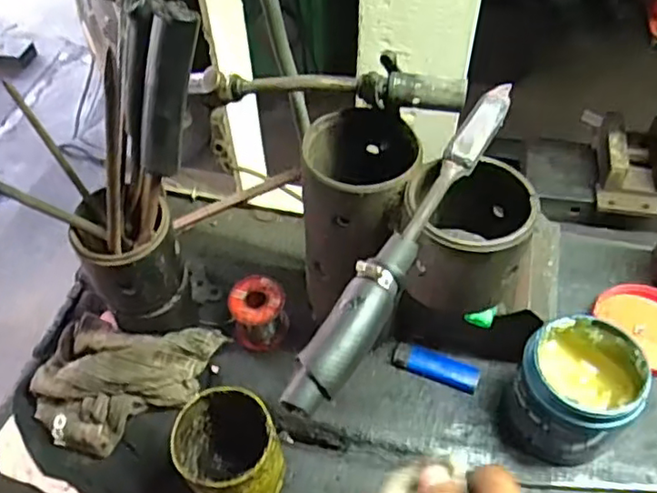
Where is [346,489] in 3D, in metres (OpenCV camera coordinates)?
(0.016, 0.211, 0.543)

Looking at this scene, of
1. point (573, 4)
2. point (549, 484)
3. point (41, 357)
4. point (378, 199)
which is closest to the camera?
point (378, 199)

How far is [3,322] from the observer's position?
1.70 metres

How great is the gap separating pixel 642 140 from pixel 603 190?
4.95 inches

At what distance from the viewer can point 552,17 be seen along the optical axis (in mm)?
2523

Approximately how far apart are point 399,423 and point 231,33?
14.98 inches

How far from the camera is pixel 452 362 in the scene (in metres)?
0.60

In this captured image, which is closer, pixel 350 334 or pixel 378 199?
pixel 350 334

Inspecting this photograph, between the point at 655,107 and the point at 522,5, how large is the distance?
65.3cm

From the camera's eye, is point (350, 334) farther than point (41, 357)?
No

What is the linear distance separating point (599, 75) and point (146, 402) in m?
2.50

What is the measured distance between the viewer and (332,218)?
18.54 inches

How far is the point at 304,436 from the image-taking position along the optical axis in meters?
0.58

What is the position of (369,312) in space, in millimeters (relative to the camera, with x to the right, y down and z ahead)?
(23, 38, 362)

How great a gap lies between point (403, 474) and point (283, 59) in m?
0.38

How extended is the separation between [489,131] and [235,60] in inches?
9.78

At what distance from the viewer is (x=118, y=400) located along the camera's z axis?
1.817ft

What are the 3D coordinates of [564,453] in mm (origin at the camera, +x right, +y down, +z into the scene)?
(200, 175, 540)

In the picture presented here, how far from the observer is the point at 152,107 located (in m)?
0.41

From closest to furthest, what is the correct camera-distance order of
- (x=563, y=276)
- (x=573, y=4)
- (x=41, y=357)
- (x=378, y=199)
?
(x=378, y=199)
(x=41, y=357)
(x=563, y=276)
(x=573, y=4)

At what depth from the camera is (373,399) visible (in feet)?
1.93

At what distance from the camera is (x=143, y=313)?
21.30 inches
